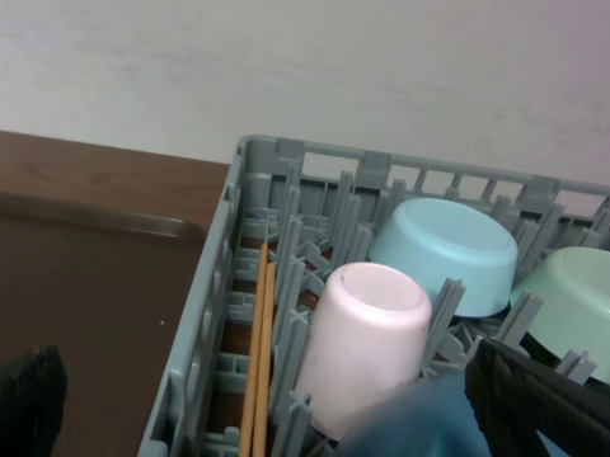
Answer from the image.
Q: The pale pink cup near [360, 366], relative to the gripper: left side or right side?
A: Should be right.
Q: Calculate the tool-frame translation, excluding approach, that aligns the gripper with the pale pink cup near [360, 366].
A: It's 0.051 metres to the right and 0.082 metres down.
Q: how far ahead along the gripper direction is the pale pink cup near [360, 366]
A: 0.091 metres more.
